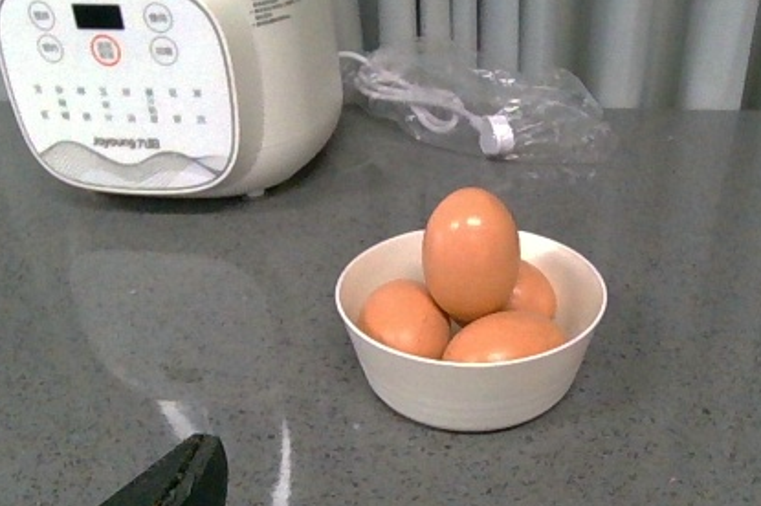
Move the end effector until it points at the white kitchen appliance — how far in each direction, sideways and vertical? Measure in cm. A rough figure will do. left by 17 / up by 0
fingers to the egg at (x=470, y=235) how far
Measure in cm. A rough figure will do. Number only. 21
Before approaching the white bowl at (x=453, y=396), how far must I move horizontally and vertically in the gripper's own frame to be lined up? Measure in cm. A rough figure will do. left by 1 / down by 11
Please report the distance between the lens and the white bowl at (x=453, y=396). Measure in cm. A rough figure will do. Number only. 29
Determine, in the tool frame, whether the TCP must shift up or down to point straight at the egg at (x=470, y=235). down
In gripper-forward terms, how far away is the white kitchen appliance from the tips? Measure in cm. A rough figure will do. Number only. 37
